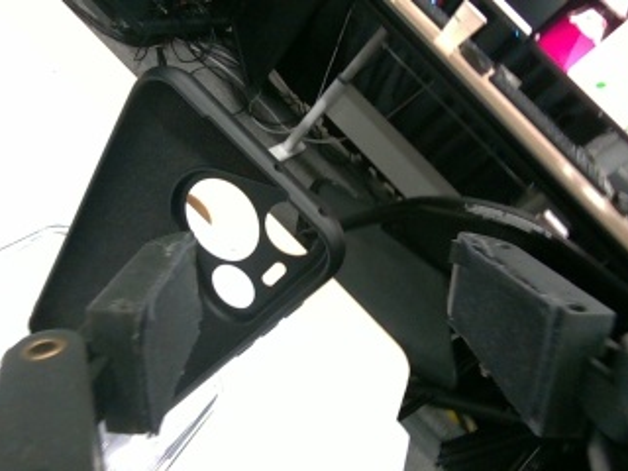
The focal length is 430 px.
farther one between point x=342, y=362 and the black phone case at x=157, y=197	point x=342, y=362
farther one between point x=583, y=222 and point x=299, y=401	point x=583, y=222
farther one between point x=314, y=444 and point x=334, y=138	point x=334, y=138
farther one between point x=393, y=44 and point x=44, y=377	point x=393, y=44
